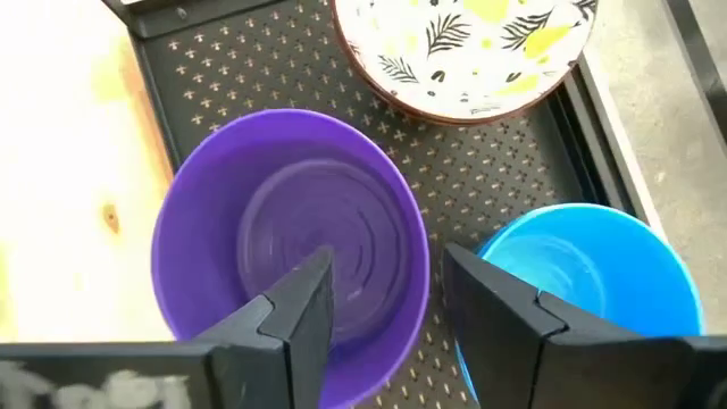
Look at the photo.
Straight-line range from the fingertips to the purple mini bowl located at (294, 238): 113 millimeters.
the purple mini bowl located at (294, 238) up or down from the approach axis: Down.
